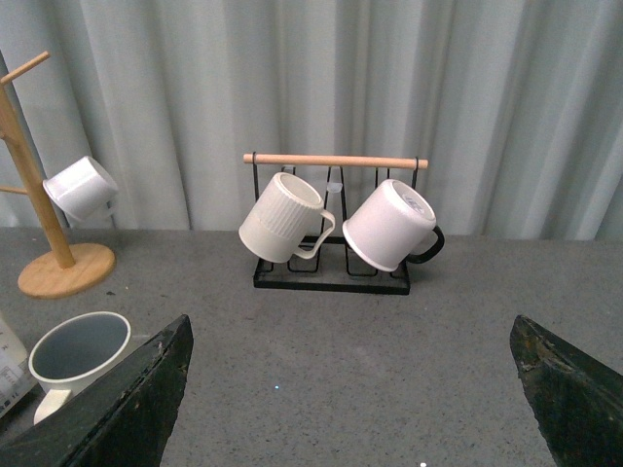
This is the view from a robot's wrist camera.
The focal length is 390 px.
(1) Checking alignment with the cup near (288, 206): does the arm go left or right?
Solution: left
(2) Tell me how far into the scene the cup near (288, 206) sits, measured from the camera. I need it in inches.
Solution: 18.8
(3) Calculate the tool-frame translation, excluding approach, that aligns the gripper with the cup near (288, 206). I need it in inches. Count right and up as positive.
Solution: -1.5, -5.4
